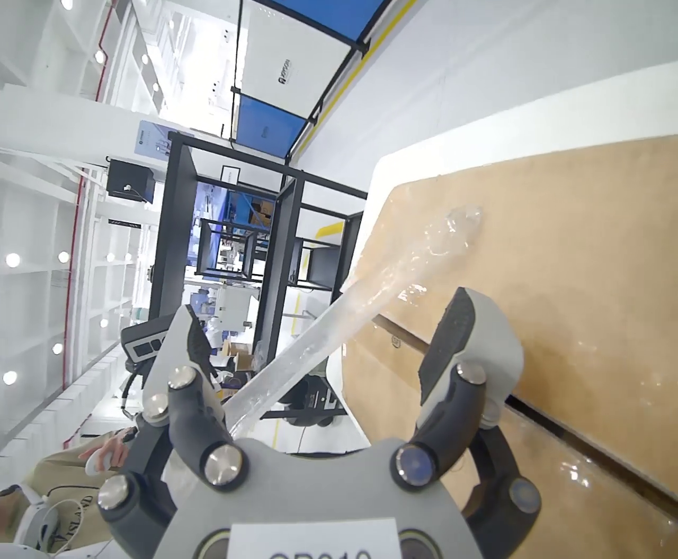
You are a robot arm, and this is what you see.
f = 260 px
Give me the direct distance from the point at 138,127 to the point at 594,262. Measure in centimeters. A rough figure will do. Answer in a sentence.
Measured point to point, the point at 138,127 and the point at 594,262 are 400 centimetres apart.
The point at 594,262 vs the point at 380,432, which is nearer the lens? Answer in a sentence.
The nearer to the camera, of the point at 594,262 and the point at 380,432, is the point at 594,262.
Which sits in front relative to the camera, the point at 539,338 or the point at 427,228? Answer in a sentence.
Between the point at 427,228 and the point at 539,338, the nearer to the camera turns out to be the point at 539,338.
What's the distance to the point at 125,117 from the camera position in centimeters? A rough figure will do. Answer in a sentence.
From where the picture was taken, the point at 125,117 is about 278 centimetres away.
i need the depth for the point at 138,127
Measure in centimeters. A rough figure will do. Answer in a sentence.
The point at 138,127 lies at roughly 285 centimetres from the camera.
